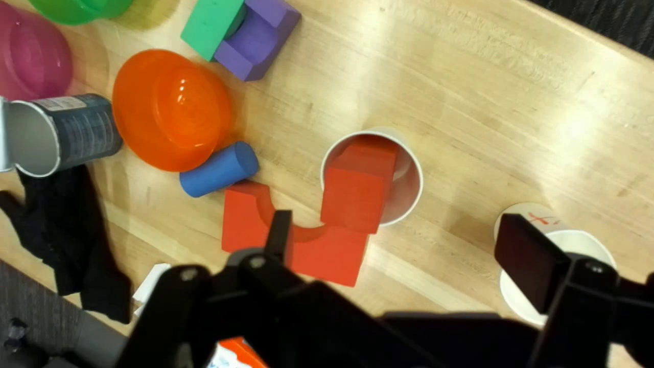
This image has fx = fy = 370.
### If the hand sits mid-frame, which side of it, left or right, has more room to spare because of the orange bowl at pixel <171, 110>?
right

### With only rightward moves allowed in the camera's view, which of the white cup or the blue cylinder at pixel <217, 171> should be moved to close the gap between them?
the blue cylinder

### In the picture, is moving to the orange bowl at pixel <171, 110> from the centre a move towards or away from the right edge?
away from

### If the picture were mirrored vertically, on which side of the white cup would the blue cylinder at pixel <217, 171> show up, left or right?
left

